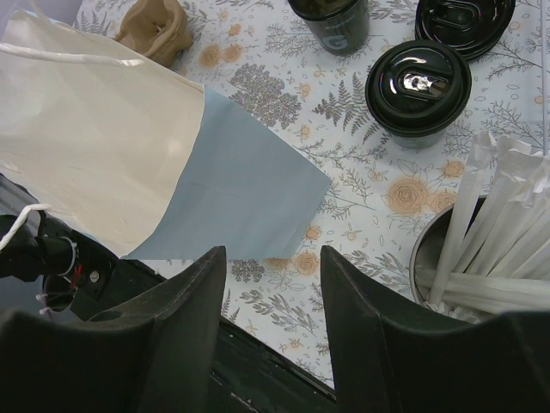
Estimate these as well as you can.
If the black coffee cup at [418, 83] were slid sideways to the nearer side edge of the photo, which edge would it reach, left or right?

Right

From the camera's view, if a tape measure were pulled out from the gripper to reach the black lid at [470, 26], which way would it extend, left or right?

Right

